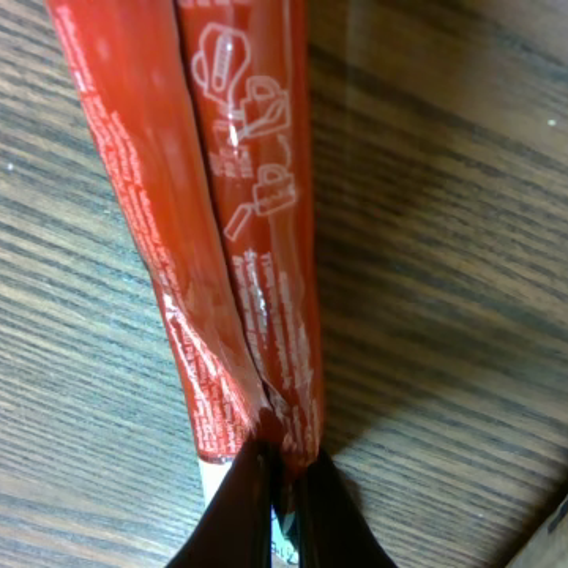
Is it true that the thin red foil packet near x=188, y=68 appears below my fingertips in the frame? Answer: no
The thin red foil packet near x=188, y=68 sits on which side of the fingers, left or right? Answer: left
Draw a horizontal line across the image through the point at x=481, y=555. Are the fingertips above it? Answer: yes
